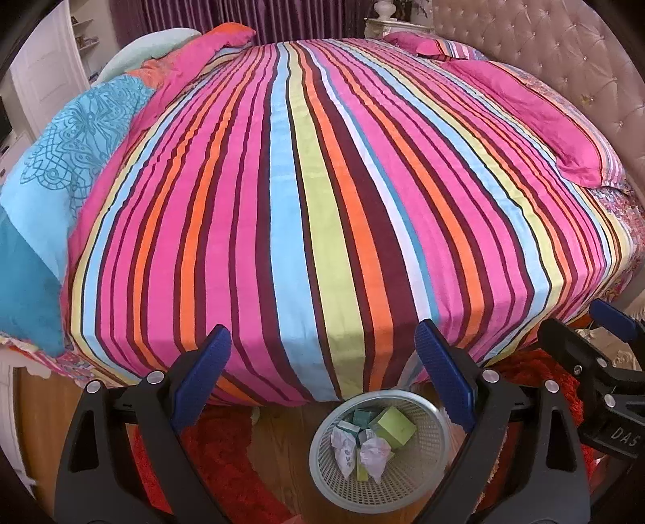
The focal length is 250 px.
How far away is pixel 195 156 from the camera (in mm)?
320

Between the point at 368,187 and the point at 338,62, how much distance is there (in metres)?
0.624

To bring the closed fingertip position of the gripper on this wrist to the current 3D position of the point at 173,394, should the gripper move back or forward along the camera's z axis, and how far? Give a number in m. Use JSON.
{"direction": "back", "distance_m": 0.070}

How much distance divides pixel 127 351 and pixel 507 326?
421mm

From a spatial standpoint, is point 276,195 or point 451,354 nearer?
point 451,354

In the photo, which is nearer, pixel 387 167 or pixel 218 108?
pixel 387 167

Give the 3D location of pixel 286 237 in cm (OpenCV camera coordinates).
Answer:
(-3.3, -2.4, 23.1)

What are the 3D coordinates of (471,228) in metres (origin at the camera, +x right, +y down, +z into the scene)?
(0.157, -0.036, 0.228)

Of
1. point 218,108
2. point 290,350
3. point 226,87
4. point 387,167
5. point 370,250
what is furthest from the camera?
point 226,87

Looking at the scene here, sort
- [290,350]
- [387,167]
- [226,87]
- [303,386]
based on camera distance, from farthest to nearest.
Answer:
[226,87], [387,167], [303,386], [290,350]

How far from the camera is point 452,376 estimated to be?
71 millimetres

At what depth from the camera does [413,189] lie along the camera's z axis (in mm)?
259

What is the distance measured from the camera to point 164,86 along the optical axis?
1.452 ft

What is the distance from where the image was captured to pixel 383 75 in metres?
0.501

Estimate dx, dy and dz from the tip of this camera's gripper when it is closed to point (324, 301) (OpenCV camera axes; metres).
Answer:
(0.002, -0.003, 0.073)

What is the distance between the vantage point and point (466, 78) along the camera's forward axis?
0.554 m

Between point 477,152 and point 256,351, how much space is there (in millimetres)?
402

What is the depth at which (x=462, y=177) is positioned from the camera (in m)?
0.271

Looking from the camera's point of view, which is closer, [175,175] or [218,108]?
[175,175]

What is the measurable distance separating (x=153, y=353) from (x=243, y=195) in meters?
0.198

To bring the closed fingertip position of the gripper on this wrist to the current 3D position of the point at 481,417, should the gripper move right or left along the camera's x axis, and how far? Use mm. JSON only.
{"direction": "right", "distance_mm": 45}

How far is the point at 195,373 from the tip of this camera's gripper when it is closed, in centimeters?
7.2

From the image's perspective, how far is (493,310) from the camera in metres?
0.197

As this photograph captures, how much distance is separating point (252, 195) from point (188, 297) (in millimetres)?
130

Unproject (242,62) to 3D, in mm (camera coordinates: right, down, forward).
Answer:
(-307, -768, 685)

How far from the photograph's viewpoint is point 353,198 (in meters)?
0.253

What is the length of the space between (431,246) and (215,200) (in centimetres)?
23.9
